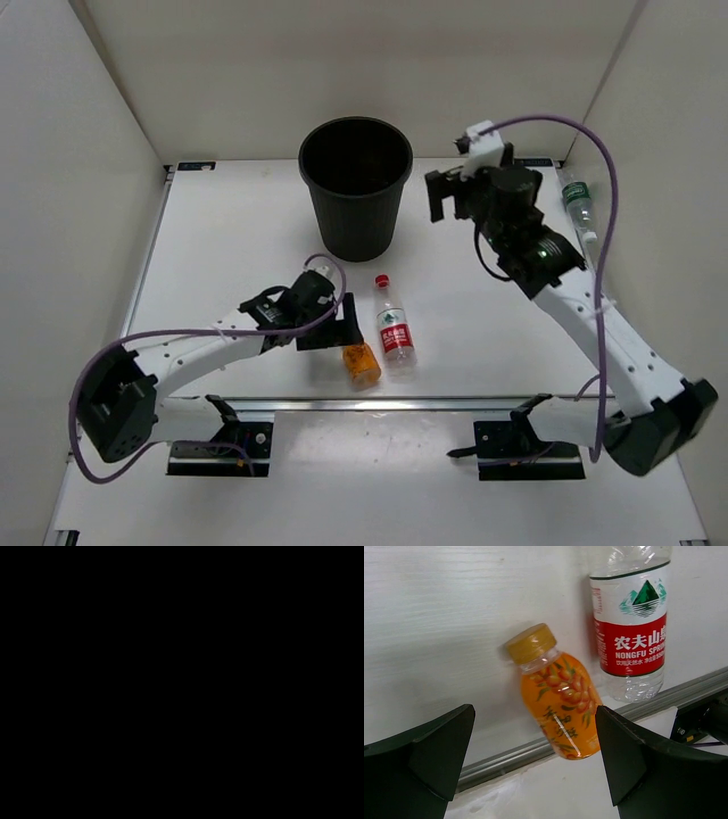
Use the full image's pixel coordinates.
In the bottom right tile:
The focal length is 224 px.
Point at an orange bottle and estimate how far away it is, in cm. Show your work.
Pixel: (557, 694)
Edge pixels: (527, 708), (590, 677)
Span in the image = √((590 − 527)² + (708 − 677)²) = 70 px
True span ≈ 5.8 cm
Depth = focal length × true span ÷ span in the image = 224 × 5.8 ÷ 70 = 18.6 cm
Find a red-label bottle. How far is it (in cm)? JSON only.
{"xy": [630, 631], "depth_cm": 18.7}
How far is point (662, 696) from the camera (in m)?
0.340
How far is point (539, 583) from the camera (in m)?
0.187
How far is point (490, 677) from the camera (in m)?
0.201
